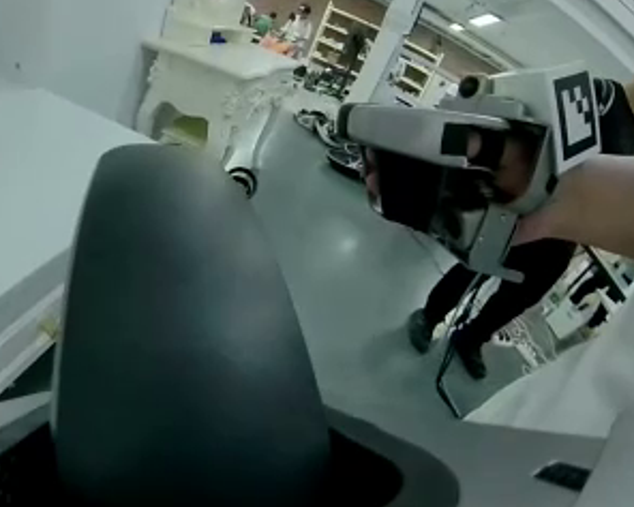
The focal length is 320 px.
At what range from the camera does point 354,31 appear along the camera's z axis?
490.9 cm

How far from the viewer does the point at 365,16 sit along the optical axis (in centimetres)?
484.4

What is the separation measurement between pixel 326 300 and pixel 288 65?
116.4cm

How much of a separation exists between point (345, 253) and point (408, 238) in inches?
28.38

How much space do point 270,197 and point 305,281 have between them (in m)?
0.655

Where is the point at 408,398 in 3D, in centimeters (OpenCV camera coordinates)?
(44.4, 65.2, 152.3)

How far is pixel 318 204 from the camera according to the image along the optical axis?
89.47 inches

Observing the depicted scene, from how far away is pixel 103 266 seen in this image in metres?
0.079

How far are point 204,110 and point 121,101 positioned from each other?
32.6 centimetres

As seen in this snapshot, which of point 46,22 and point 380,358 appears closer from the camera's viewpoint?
point 46,22

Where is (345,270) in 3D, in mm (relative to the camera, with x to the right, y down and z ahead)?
(161, 95, 1902)

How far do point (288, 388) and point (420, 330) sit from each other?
1826 mm

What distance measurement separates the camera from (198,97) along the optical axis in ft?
3.409

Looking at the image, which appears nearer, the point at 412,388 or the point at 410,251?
the point at 412,388

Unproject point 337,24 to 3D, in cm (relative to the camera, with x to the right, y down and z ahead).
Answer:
(60.6, -371.9, 492.5)

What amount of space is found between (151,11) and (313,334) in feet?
4.790

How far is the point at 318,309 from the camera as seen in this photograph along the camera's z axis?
1.596 metres

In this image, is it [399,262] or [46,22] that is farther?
[399,262]

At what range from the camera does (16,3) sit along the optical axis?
0.302m

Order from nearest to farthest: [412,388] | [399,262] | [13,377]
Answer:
[13,377]
[412,388]
[399,262]

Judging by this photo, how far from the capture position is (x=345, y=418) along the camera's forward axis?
0.112 m

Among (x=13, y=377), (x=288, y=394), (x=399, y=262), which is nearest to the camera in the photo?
(x=288, y=394)

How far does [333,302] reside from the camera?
1.673 metres
